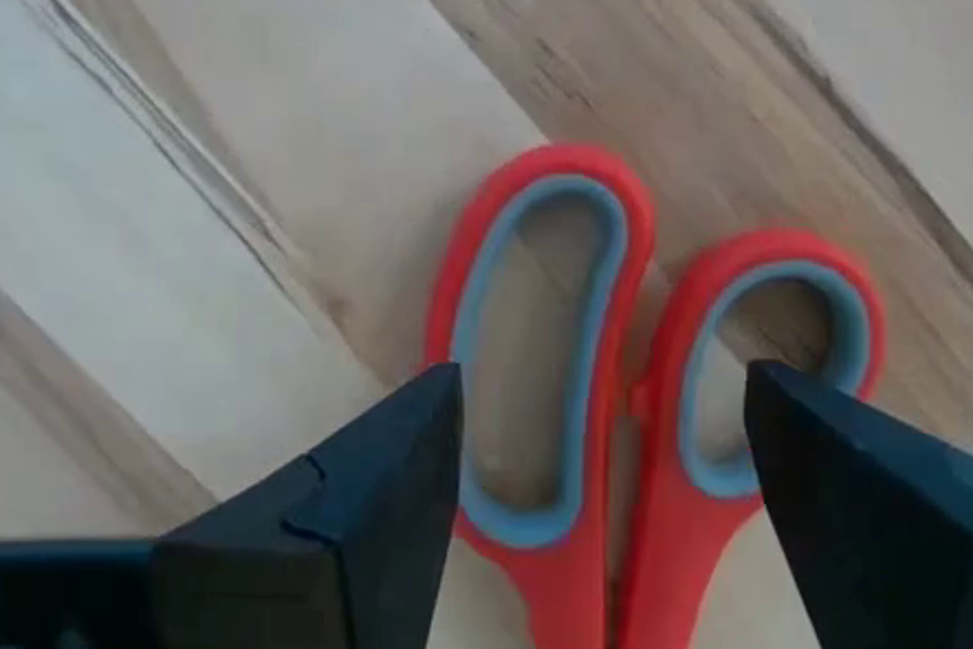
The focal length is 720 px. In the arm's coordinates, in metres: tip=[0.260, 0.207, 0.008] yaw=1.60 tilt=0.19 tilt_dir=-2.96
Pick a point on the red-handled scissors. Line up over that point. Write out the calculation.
Red-handled scissors: pixel (698, 496)
Where the gripper would land: (609, 365)
Error right in the image ~ 0.015 m
Error up in the image ~ -0.022 m
Image right, in the arm's axes = (cos(yaw), sin(yaw)) = (cos(1.60), sin(1.60)) = (-0.029, 1.000)
Image up, in the arm's axes = (-sin(yaw), cos(yaw)) = (-1.000, -0.029)
Move = error right * image right + error up * image up = 0.015 * (-0.029, 1.000) + (-0.022) * (-1.000, -0.029) = (0.022, 0.016) m
New position = tip + move = (0.260, 0.207) + (0.022, 0.016) = (0.282, 0.223) m
Length of the move = sqrt(0.022**2 + 0.016**2) = 0.027 m
Lined up already (within 0.02 m)? 0.027 >= 0.02, so no
